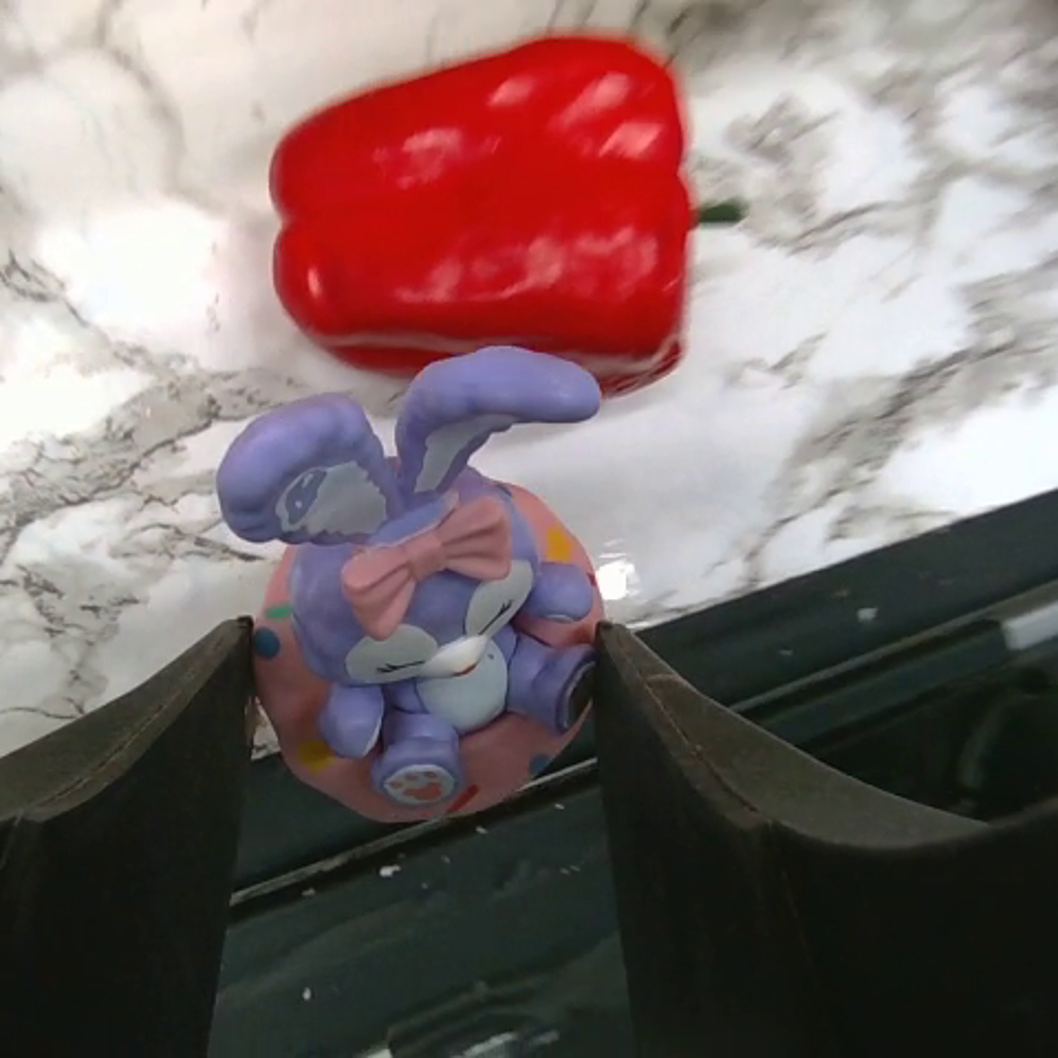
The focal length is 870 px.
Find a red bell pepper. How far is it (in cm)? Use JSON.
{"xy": [490, 199], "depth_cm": 16.0}
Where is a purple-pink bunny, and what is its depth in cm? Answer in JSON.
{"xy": [417, 571], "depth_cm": 11.0}
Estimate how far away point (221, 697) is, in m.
0.119
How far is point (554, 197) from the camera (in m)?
0.159
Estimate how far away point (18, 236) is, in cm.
19.5
